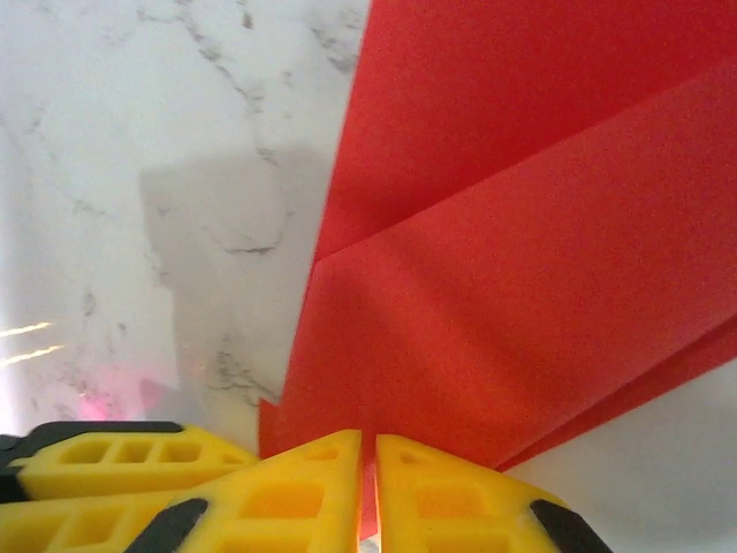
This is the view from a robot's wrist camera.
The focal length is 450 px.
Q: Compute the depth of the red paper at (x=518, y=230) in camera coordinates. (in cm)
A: 6.5
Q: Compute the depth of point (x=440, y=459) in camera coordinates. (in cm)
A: 7.6
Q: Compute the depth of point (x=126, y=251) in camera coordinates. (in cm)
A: 14.9
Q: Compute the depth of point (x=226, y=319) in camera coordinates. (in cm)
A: 12.2
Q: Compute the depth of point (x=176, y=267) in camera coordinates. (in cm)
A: 13.2
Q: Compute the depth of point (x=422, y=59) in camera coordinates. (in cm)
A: 7.2
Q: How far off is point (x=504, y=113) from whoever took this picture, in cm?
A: 6.5
